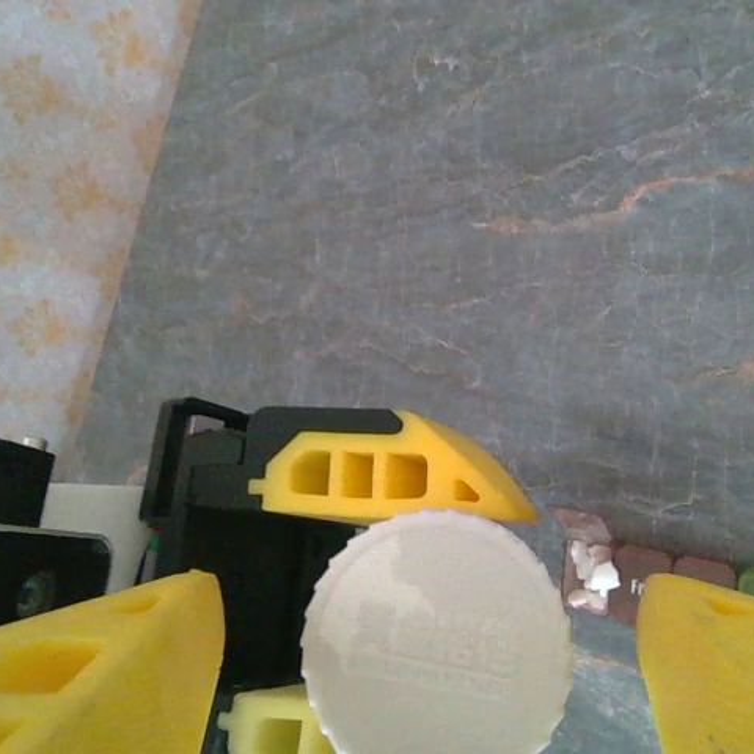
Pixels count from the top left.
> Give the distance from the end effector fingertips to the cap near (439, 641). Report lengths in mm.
around 6 mm
